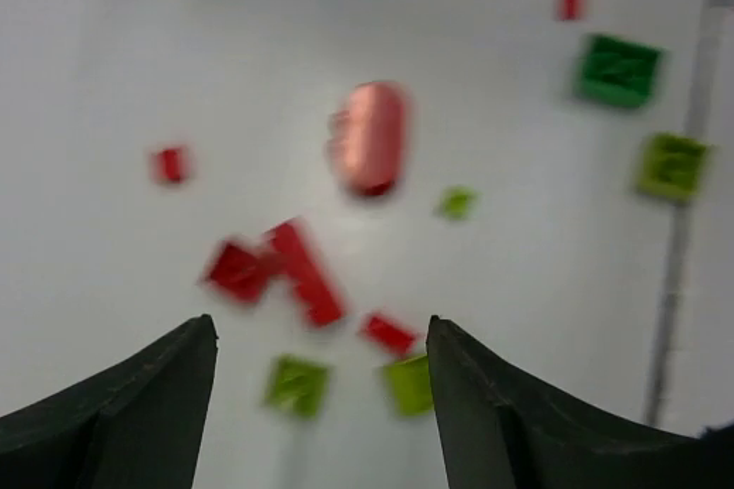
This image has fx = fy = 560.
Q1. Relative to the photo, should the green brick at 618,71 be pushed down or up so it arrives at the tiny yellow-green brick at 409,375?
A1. down

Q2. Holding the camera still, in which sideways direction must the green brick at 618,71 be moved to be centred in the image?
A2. left

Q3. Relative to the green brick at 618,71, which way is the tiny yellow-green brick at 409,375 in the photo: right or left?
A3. left

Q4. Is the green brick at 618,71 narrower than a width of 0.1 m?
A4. yes

